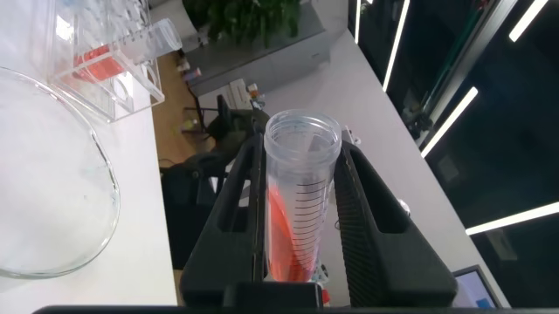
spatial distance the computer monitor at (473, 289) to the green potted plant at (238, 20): 3201 mm
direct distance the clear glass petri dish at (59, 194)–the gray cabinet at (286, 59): 3357 mm
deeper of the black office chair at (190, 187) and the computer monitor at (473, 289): the computer monitor
